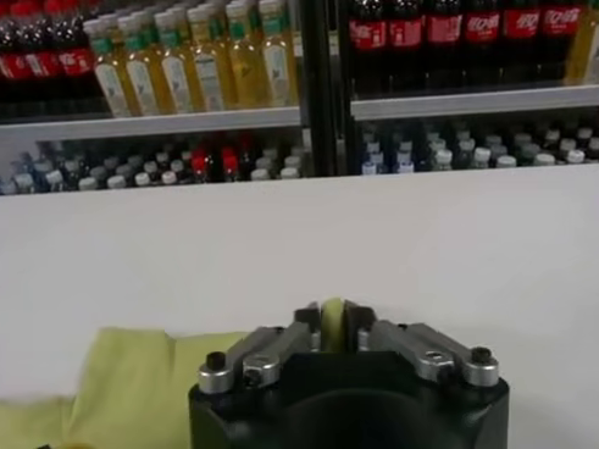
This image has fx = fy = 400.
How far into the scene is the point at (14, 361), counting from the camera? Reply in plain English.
Judging by eye, the point at (14, 361) is 22.0 centimetres from the camera.
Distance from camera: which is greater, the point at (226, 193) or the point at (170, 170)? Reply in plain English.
Of the point at (226, 193) and the point at (170, 170), the one with the larger depth is the point at (170, 170).
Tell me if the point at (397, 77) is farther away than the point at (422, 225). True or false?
true
